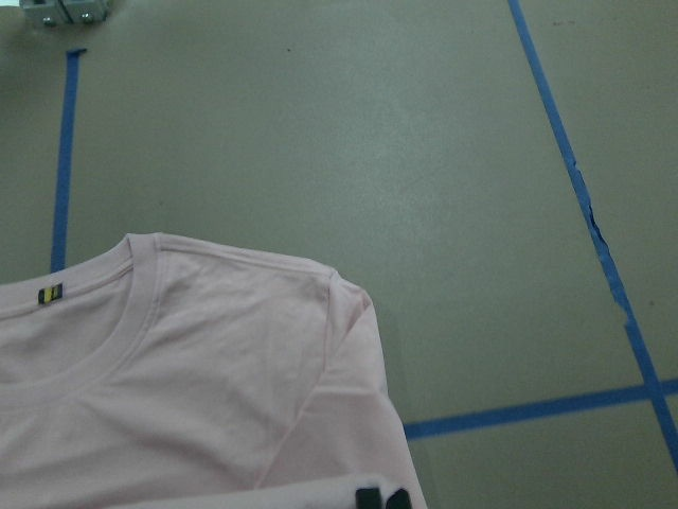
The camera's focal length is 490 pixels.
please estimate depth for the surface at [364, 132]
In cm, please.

40.4 centimeters

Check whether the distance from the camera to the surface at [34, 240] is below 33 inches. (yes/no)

yes

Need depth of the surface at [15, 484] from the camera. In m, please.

0.297 meters

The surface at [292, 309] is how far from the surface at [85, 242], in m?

0.162 meters

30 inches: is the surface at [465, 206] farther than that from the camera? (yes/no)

no

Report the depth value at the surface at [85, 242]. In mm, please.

360 millimeters

